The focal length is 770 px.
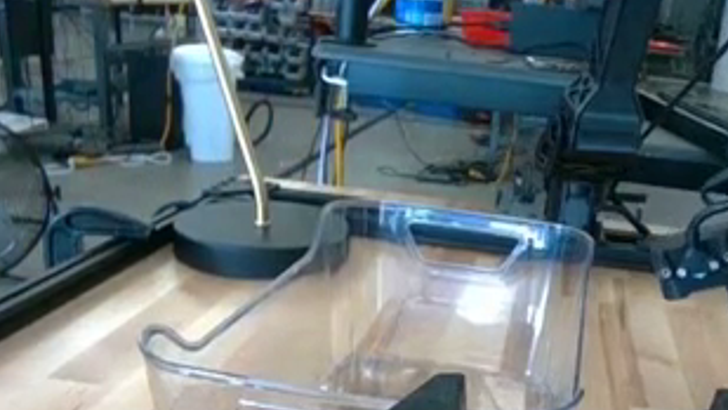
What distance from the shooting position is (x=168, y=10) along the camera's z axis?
4029mm

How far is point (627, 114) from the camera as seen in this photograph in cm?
66.3

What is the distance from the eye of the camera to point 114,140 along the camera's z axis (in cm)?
382.5

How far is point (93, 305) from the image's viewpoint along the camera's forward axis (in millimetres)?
526

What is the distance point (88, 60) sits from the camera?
399.6 cm

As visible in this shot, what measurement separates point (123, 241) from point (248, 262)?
0.098 meters

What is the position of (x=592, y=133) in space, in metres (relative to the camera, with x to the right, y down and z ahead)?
(0.206, -0.066, 0.674)

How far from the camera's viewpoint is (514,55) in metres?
1.143

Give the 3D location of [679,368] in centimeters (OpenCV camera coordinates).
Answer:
(20.6, 10.7, 46.8)

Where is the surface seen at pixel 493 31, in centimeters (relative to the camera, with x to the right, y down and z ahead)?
(21.4, -28.3, 126.3)

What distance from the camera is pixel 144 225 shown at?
2.140 ft

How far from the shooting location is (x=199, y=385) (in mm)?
283

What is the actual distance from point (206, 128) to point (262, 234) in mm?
3158

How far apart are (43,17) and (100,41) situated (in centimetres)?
23.9

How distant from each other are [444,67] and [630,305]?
21.47 inches

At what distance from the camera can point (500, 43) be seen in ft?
4.091
